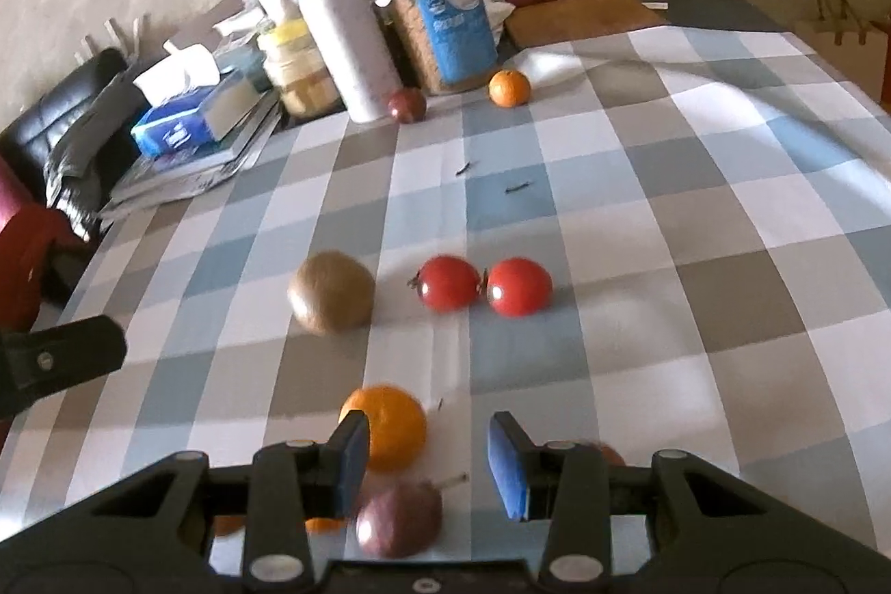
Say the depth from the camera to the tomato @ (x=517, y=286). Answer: 277 mm.
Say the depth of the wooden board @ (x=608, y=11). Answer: 512 mm.
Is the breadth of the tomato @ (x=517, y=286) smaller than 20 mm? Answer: No.
